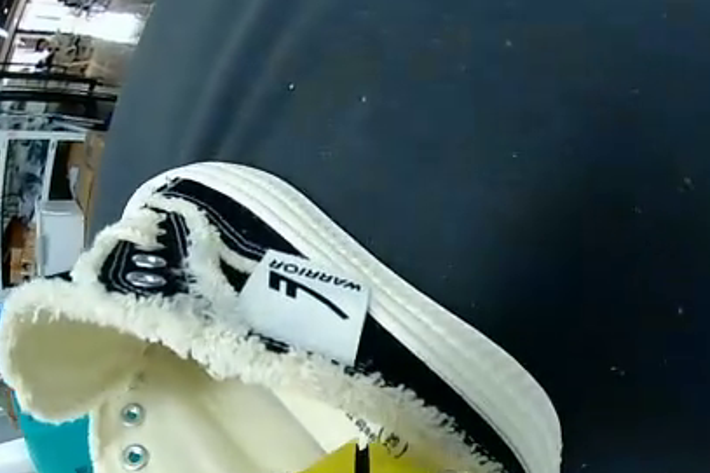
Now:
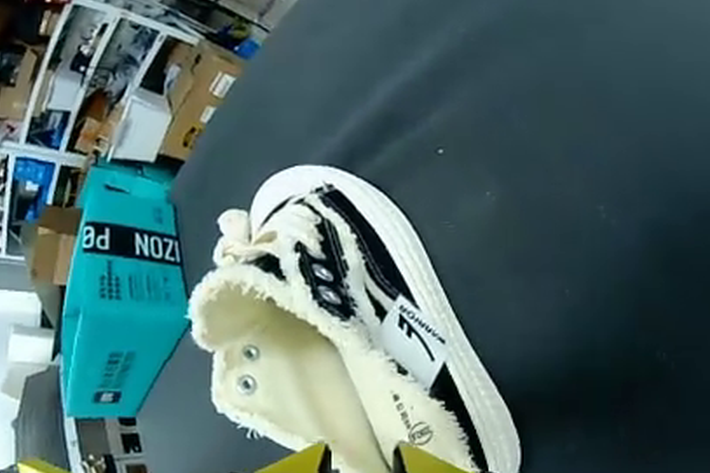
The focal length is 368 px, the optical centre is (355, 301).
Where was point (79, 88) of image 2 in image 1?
out of view
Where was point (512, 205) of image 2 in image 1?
[392, 90]
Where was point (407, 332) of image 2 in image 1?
[287, 291]
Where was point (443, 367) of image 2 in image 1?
[369, 321]
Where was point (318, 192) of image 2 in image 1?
[161, 191]
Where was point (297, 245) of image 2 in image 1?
[119, 244]
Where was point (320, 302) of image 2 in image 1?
[117, 292]
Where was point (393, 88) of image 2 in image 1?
[229, 58]
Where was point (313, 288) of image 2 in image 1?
[116, 278]
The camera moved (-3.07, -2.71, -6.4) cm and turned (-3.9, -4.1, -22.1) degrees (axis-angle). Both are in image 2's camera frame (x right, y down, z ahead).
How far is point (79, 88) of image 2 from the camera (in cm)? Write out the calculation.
In image 1: out of view, so can't triangulate
Estimated depth ≈ 161.7 cm
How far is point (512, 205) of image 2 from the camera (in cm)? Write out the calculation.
In image 1: (392, 90)
Lens distortion: too large to triangulate
Estimated depth ≈ 18.7 cm
